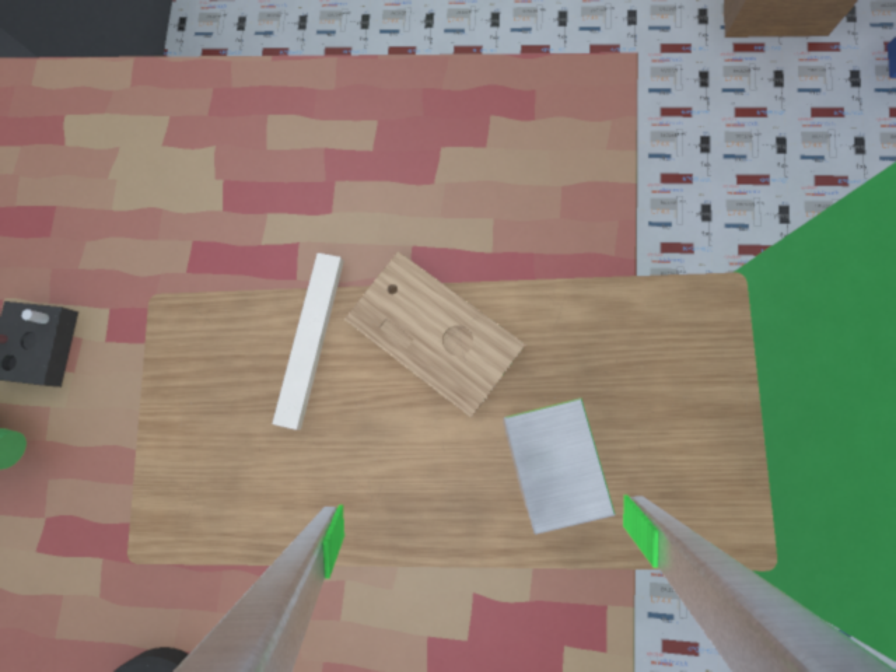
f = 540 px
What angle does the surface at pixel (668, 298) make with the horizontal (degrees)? 0
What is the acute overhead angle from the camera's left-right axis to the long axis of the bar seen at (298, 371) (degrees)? 78
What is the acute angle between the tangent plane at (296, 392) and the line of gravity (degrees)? 89
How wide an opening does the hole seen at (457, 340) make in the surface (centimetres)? 2.5
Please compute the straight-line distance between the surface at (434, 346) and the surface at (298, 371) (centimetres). 11.3
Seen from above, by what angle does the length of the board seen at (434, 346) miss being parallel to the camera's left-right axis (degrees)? 38
